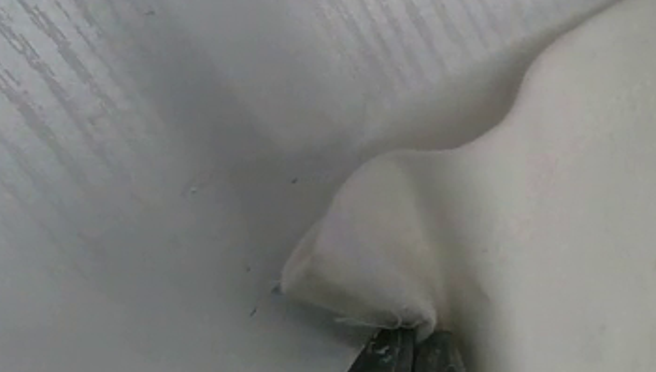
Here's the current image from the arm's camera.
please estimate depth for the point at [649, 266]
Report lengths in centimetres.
15.0 cm.
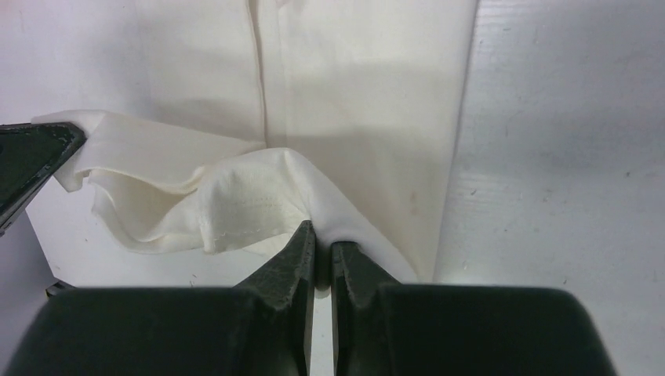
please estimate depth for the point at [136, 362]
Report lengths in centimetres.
2.9 cm.
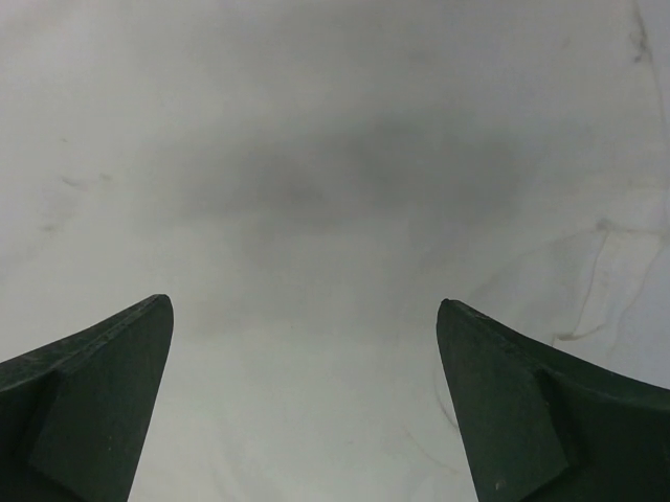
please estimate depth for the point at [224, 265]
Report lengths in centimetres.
20.3 cm.
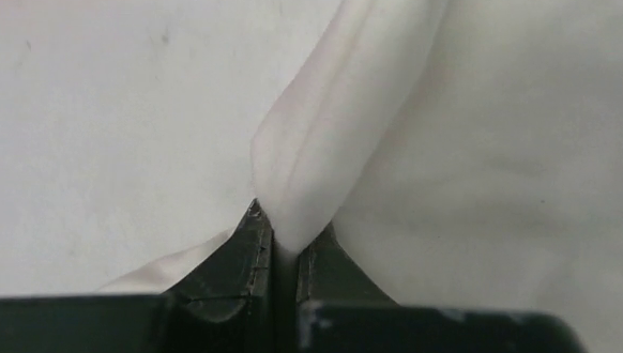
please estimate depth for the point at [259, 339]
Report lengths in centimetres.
7.5 cm.
